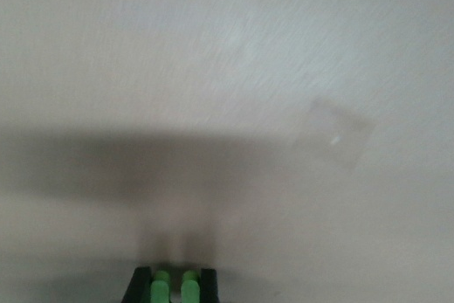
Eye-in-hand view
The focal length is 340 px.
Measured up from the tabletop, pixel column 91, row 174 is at 0.0 cm.
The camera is 15.3 cm above the tabletop.
